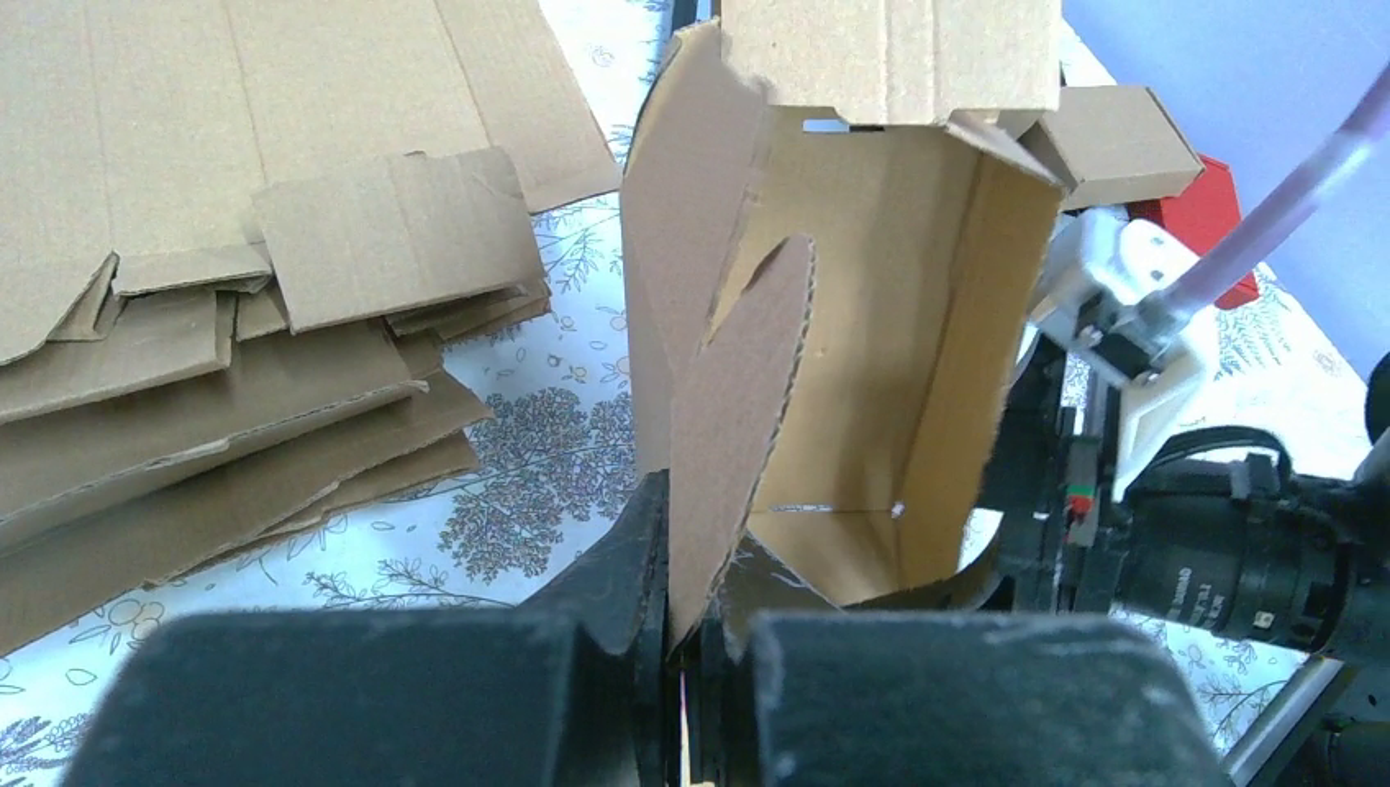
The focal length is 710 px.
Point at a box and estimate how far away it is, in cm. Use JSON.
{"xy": [1121, 156], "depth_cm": 48.4}
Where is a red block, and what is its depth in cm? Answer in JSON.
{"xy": [1199, 213], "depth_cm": 52.6}
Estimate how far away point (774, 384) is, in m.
0.085
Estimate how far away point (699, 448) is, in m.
0.096
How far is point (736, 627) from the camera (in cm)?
7.0
